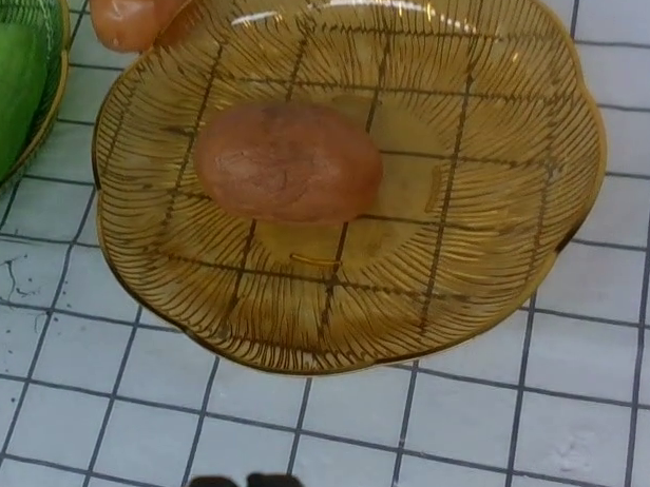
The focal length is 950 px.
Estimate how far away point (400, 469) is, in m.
0.437
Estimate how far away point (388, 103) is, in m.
0.518
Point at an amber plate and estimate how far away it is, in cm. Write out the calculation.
Position in the image: (529, 167)
Edge pixels: (96, 225), (592, 96)
Apparent span = sqrt((592 - 96)**2 + (225 - 96)**2) = 513 px
True span ~ 24.8 cm
Depth = focal length * true span / apparent span = 950 * 24.8 / 513 = 45.9 cm
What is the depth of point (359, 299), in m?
0.474
